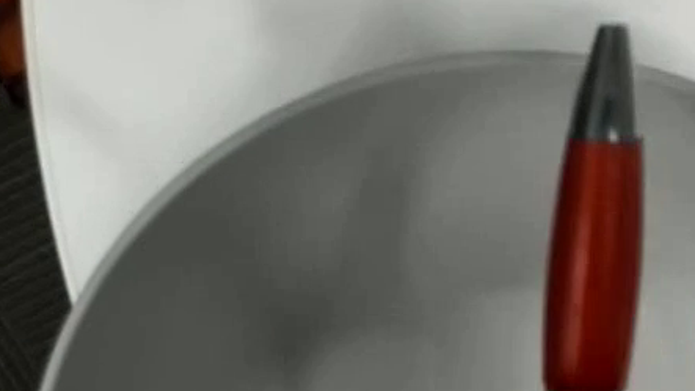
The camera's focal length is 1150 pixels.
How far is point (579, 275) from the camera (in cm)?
16.8
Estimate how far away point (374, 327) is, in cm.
25.6
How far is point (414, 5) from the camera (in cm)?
24.2
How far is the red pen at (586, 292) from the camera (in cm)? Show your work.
True span ≈ 1.3 cm
Opposite edges: (547, 289), (637, 297)
Span in the image = √((637 - 547)² + (297 - 289)²) = 90 px
Distance from the camera = focal length · true span / span in the image = 1150 · 1.3 / 90 = 16.6 cm
